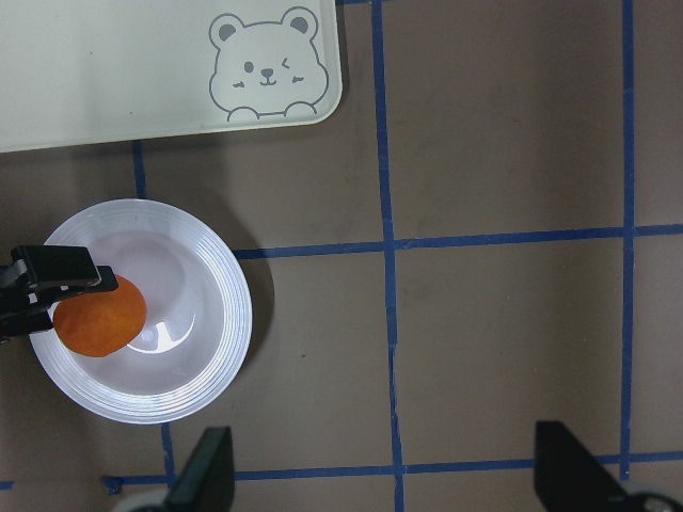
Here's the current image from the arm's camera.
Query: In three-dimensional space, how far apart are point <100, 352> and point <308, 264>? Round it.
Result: 21 centimeters.
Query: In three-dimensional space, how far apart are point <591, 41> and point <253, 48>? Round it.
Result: 32 centimeters.
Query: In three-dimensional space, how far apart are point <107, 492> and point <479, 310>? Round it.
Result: 45 centimeters.
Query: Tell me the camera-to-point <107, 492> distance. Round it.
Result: 55 centimeters.
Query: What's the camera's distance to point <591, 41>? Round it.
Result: 47 centimeters.
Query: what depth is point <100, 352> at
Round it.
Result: 45 centimeters.
